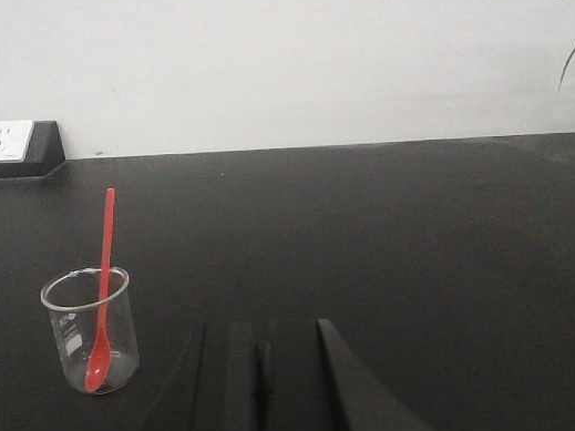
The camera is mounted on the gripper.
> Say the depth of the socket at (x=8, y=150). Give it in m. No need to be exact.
about 0.83 meters
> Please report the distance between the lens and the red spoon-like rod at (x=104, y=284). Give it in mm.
about 384 millimeters
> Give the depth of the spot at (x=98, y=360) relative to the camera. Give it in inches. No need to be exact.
about 14 inches
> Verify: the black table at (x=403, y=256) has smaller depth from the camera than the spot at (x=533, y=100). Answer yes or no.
yes
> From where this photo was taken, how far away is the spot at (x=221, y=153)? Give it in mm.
about 905 millimeters
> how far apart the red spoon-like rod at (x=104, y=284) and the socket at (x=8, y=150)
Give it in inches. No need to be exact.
about 22 inches
